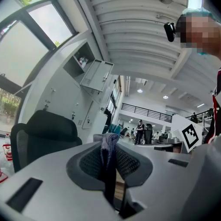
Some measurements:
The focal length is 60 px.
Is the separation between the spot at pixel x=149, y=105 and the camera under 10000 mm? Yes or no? yes
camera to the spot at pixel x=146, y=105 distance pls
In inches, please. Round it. approximately 261 in
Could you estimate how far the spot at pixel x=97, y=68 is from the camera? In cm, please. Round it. approximately 70 cm
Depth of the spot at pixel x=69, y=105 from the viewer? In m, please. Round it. approximately 0.57 m
